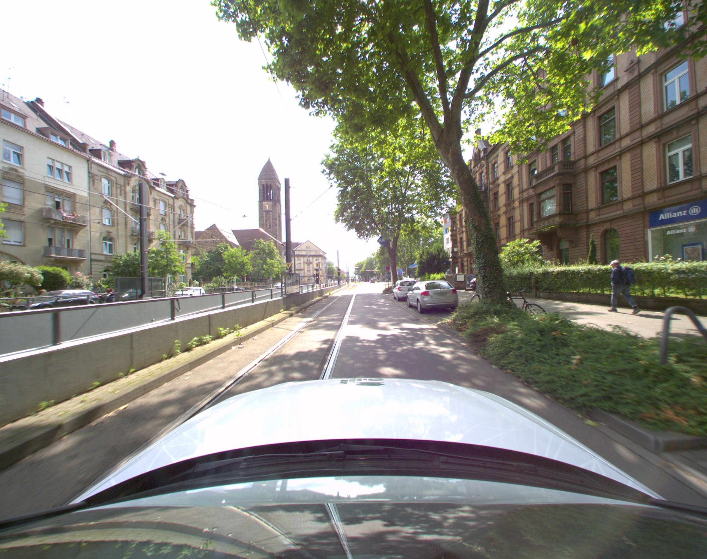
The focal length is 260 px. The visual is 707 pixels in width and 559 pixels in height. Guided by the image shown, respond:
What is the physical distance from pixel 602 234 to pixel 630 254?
2330 mm

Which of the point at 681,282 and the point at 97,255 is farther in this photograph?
the point at 97,255

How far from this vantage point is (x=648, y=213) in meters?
14.5

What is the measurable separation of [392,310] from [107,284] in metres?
30.6

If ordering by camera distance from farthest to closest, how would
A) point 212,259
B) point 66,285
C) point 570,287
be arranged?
point 212,259 > point 66,285 > point 570,287

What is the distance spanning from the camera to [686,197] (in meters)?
12.7

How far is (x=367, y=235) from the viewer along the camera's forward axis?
33565 millimetres

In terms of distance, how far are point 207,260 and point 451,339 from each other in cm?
7015

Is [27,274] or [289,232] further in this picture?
[27,274]

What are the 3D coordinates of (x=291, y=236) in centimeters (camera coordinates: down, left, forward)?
(-223, 363, 1434)

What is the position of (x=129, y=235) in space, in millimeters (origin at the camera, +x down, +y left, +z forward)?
(-5505, 30432, 35131)

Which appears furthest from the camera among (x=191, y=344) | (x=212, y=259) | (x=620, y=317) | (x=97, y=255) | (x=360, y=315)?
(x=212, y=259)

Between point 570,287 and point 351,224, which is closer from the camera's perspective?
point 570,287

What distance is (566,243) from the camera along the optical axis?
2048cm

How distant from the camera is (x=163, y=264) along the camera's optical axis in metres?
29.1

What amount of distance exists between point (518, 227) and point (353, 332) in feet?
83.1

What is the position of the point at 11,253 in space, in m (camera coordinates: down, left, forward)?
(-2.14, 30.55, 23.25)

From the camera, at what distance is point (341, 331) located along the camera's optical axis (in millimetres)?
7848

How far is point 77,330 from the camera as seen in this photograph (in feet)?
35.3

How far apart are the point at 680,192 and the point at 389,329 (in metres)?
16.8

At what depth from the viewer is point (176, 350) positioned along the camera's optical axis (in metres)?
5.13

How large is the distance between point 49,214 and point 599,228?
4675 centimetres

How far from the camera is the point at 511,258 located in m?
19.6
